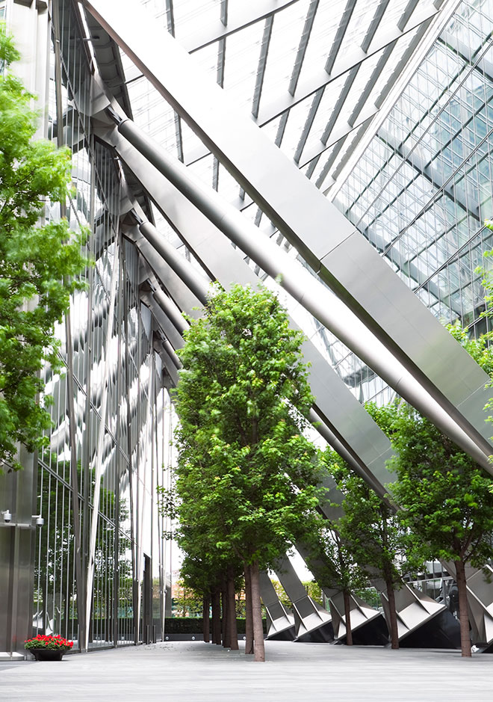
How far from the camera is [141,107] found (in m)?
26.2

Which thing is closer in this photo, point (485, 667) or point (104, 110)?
point (485, 667)

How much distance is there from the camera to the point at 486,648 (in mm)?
23578

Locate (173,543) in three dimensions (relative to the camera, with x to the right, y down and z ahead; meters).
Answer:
(-5.71, 15.06, 59.72)

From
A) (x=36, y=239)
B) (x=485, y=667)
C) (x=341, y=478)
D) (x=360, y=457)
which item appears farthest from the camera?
(x=341, y=478)

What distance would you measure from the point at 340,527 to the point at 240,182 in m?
16.0

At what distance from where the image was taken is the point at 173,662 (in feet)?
58.7

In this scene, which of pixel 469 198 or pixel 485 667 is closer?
pixel 485 667

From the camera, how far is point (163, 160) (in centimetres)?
2022

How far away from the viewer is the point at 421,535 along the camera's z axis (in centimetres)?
1978

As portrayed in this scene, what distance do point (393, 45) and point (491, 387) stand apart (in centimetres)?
1971

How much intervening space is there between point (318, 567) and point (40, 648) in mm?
16319

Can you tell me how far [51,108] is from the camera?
18938mm

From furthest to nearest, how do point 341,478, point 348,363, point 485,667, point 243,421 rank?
point 348,363, point 341,478, point 243,421, point 485,667

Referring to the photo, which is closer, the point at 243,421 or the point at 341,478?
the point at 243,421

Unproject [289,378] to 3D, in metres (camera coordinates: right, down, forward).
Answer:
(1.03, 0.66, 18.30)

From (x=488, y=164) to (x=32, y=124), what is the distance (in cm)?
2375

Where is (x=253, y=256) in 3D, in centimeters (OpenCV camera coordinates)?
(18, -242, 1959)

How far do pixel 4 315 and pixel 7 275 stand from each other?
1.77ft

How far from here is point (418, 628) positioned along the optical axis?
28281mm

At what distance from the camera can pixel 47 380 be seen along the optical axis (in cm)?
1770

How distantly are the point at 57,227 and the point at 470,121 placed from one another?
85.0ft

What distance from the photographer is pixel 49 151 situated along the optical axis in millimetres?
9727
